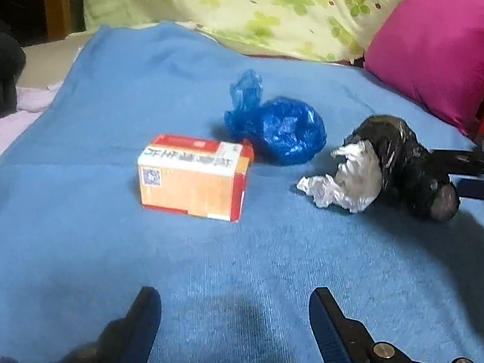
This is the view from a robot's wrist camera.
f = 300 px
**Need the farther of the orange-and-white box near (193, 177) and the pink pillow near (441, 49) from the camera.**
The pink pillow.

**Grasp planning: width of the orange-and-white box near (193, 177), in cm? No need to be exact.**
8 centimetres.

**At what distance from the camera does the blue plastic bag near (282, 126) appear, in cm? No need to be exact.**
26 centimetres.

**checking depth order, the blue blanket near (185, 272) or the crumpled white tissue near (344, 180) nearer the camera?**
The blue blanket.

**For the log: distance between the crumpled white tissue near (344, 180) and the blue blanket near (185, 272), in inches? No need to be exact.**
6 inches.

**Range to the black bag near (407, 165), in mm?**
218 millimetres.

